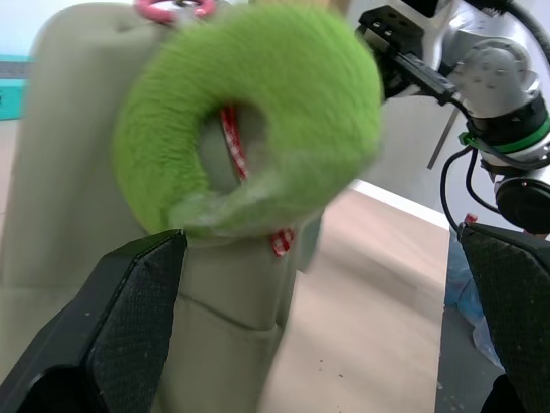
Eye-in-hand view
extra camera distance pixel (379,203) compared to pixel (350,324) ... 34.2 cm.
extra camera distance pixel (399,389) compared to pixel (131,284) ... 21.3 cm.
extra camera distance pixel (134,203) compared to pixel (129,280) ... 4.3 cm.
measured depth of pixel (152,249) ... 8.2 cm.
